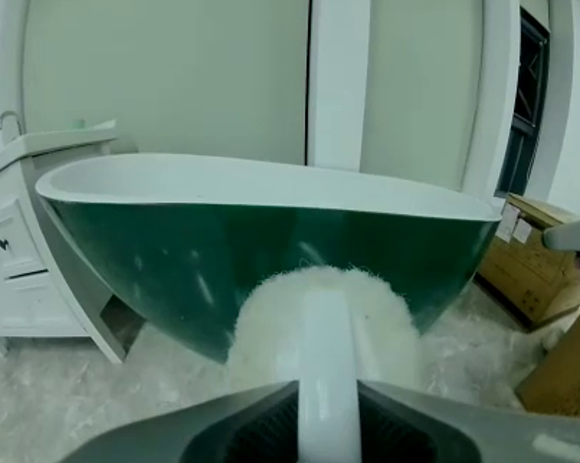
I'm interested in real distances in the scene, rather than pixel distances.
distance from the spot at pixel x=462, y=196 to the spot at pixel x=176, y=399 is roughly 48.9 in
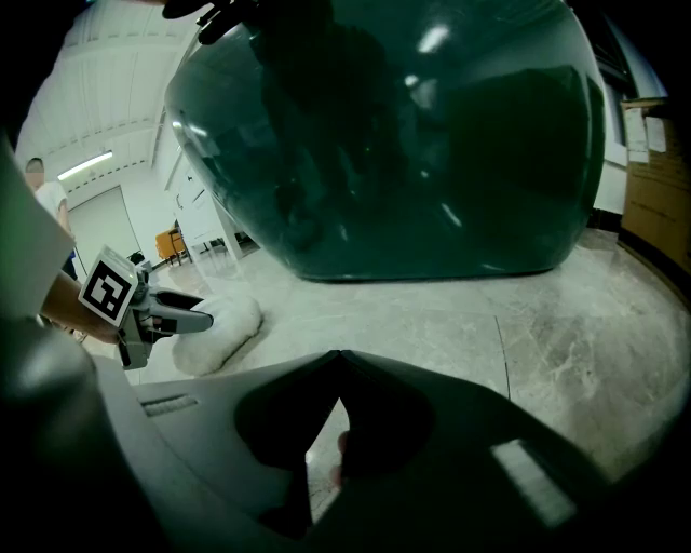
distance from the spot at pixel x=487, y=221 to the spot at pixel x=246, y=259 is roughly 35.4 in
